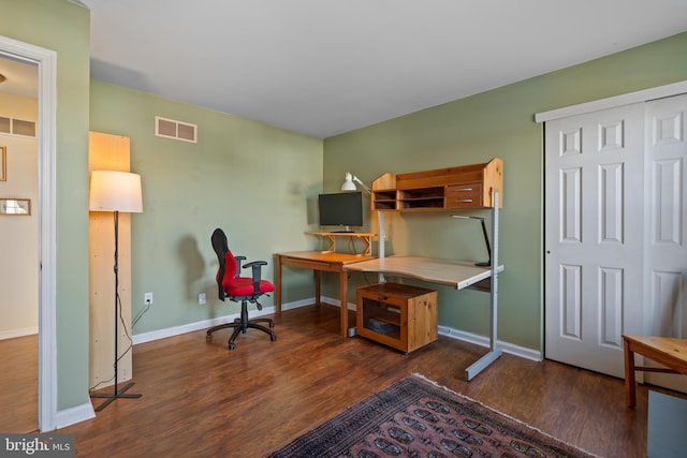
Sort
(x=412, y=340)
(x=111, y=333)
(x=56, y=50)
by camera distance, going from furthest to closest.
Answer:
(x=412, y=340) > (x=111, y=333) > (x=56, y=50)

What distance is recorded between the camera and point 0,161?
288cm

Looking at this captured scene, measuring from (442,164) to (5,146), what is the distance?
4369mm

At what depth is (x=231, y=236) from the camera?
3.54m

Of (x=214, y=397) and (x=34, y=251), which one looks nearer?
(x=214, y=397)

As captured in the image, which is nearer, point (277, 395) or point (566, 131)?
point (277, 395)

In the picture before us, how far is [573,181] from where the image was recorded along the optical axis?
2410 mm

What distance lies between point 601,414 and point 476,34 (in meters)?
2.55

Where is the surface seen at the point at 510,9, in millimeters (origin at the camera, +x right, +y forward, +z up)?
(991, 1764, 1307)

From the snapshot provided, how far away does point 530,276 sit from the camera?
8.58ft

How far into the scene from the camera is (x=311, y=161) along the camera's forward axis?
4.38 m

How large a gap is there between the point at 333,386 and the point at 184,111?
121 inches

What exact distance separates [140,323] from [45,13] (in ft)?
8.13

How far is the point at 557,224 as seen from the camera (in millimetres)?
2490

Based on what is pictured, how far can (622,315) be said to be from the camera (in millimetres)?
2223

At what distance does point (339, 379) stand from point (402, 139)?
8.67ft

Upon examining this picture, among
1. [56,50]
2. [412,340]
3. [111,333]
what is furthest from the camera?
[412,340]

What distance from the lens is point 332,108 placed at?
10.9 ft

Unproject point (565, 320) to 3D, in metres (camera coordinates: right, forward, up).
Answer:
(1.84, 2.47, -0.76)

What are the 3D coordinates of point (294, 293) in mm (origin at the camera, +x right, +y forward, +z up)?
(-677, 4117, -893)

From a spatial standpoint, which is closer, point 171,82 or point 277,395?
point 277,395

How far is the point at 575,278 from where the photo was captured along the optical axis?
243cm

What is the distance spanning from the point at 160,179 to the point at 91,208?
1.18 meters
